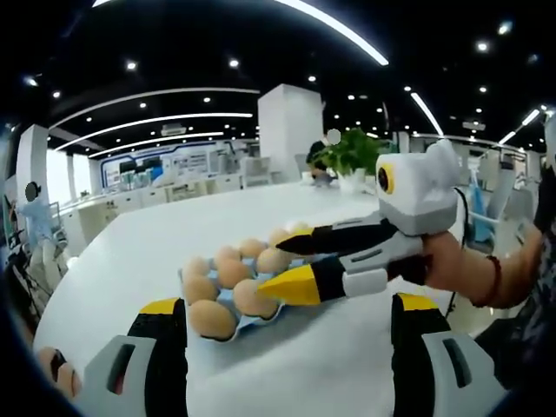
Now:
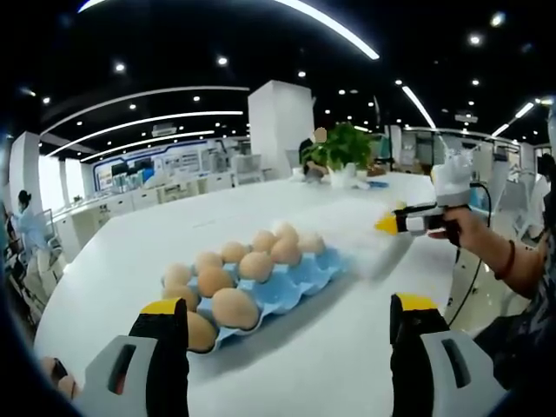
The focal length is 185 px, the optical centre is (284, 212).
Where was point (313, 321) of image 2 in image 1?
[325, 314]
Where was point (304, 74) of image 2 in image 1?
[314, 78]
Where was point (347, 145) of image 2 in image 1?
[356, 151]
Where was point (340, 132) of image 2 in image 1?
[350, 138]
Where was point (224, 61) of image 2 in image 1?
[235, 63]
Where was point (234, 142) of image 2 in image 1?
[243, 144]
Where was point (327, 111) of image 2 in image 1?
[337, 116]
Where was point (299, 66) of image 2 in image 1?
[309, 70]
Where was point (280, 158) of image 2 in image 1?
[289, 161]
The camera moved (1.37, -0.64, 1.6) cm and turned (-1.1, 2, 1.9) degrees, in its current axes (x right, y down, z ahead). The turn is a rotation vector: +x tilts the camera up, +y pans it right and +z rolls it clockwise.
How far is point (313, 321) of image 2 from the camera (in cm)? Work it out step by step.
Same point in image 1: (325, 314)
Lens distortion: too large to triangulate
Depth ≈ 17.5 cm
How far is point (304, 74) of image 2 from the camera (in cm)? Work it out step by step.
Same point in image 1: (314, 78)
Lens distortion: too large to triangulate
Depth ≈ 296.2 cm
